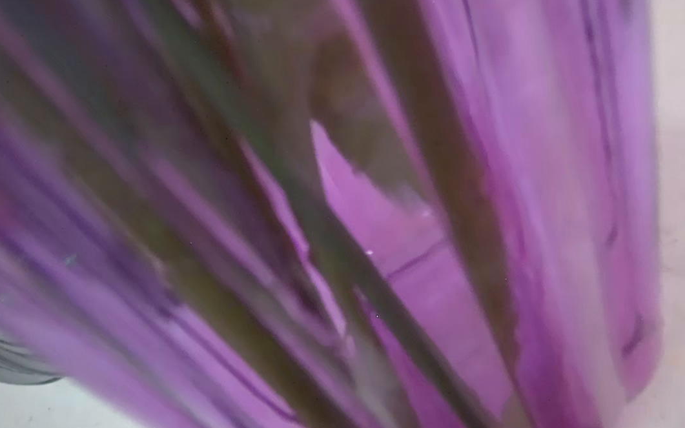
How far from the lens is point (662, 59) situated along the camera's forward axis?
0.497ft

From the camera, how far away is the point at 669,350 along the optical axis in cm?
9.4

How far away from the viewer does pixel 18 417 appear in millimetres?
192

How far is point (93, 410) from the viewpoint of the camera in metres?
0.174

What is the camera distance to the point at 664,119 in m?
0.135

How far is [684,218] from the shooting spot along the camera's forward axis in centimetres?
11.2
